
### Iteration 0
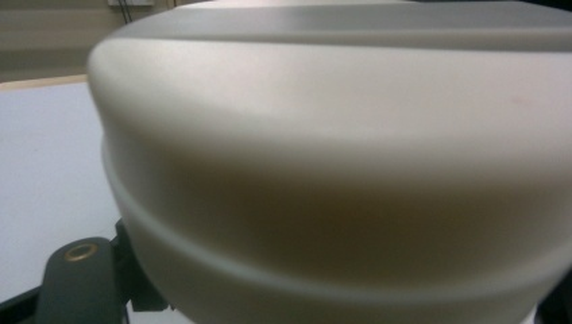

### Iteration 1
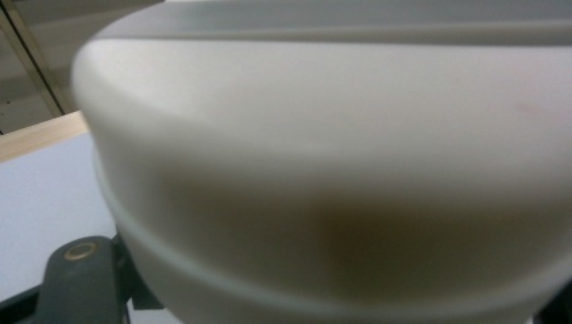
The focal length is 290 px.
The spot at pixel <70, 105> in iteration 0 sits 29.4 centimeters from the camera.
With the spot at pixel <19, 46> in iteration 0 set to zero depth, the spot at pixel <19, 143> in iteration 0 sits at -80.9 centimeters.
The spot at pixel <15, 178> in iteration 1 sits 19.9 centimeters from the camera.
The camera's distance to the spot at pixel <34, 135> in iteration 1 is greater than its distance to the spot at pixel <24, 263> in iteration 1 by 13.6 centimeters.
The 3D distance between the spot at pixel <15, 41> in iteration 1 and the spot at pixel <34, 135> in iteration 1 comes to 101.8 centimeters.
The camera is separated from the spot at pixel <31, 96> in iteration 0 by 30.4 centimeters.
